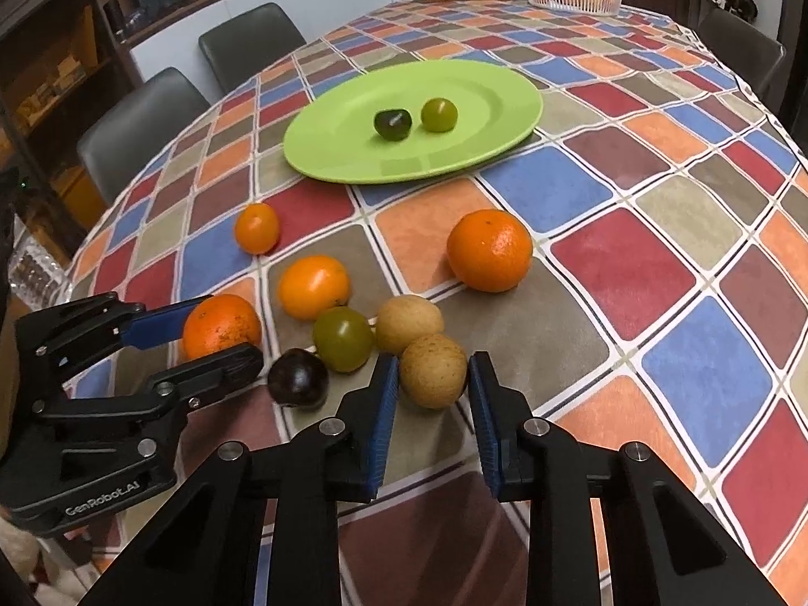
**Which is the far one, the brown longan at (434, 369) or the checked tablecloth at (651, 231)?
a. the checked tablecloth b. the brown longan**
a

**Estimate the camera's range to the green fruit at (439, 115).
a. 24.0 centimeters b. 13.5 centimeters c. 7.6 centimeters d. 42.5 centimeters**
a

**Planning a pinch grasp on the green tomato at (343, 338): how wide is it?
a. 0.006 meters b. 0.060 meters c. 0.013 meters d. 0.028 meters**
d

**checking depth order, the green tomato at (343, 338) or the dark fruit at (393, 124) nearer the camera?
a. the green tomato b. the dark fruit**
a

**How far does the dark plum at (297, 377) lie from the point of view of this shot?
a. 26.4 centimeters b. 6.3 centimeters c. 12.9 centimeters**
c

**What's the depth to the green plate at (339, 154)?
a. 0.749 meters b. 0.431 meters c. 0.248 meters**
c

